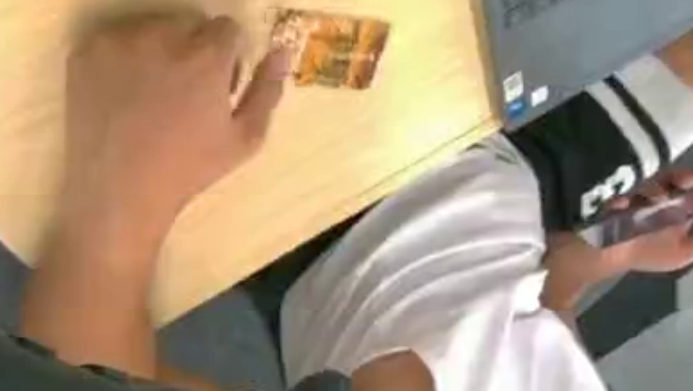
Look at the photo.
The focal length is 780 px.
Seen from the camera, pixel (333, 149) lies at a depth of 58.5 centimetres.
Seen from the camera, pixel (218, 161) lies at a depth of 47.0 centimetres.
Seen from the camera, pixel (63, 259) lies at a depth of 47.2 centimetres.
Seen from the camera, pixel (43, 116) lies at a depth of 47.9 centimetres.
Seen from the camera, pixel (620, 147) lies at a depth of 101.0 centimetres.
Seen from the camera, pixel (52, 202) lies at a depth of 51.7 centimetres.
